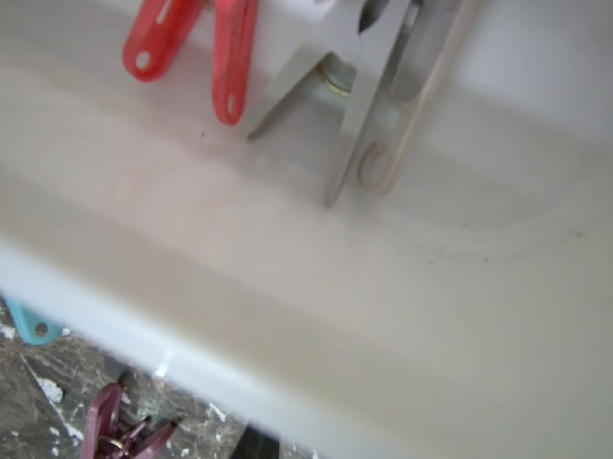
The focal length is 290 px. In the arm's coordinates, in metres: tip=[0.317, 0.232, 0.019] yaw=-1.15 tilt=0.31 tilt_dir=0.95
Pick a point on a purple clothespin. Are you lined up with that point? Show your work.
Purple clothespin: at (112, 442)
Going straight down, the gripper lands at: (317, 397)
Offset right in the image ~ -0.081 m
Offset up in the image ~ -0.026 m
Image right, in the arm's axes = (cos(yaw), sin(yaw)) = (cos(-1.15), sin(-1.15)) = (0.408, -0.913)
Image up, in the arm's axes = (-sin(yaw), cos(yaw)) = (0.913, 0.408)
Move = offset right * image right + offset up * image up = -0.081 * (0.408, -0.913) + (-0.026) * (0.913, 0.408) = (-0.057, 0.063) m
Goal = tip + move = (0.317, 0.232) + (-0.057, 0.063) = (0.260, 0.295) m
Distance to move = sqrt((-0.057)**2 + 0.063**2) = 0.085 m
Lined up (within 0.02 m)? 0.085 >= 0.02, so no
